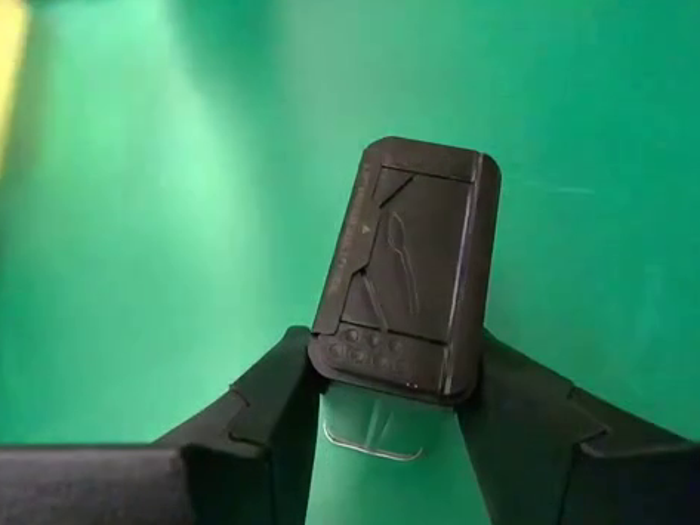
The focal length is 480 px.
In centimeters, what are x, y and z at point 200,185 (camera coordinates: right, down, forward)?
(-6.7, -3.4, 21.3)

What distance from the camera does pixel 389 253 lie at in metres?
0.10

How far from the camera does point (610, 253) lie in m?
0.18

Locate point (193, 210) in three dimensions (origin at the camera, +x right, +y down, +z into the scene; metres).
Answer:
(-0.068, -0.023, 0.207)

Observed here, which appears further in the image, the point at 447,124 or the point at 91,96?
the point at 91,96

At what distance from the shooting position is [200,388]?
0.553 feet

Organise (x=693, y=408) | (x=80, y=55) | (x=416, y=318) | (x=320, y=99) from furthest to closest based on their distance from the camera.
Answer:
(x=80, y=55)
(x=320, y=99)
(x=693, y=408)
(x=416, y=318)

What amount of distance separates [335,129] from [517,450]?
0.18 m

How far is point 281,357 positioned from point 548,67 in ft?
0.68

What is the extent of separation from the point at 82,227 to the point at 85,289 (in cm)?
3.2

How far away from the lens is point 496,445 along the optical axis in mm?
81

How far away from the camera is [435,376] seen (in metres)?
0.08

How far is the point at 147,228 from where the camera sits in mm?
205

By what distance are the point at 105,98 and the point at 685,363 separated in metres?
0.28

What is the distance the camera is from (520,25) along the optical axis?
0.24 m

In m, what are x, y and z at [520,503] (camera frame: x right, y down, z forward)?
(0.026, 0.037, 0.073)

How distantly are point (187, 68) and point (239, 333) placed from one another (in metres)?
0.16

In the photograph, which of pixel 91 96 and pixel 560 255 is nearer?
pixel 560 255

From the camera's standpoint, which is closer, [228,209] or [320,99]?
[228,209]

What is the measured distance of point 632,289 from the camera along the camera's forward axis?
0.17m

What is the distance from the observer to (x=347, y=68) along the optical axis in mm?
240

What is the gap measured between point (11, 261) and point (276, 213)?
0.12 m

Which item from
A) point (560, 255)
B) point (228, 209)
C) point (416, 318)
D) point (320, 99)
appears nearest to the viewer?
point (416, 318)
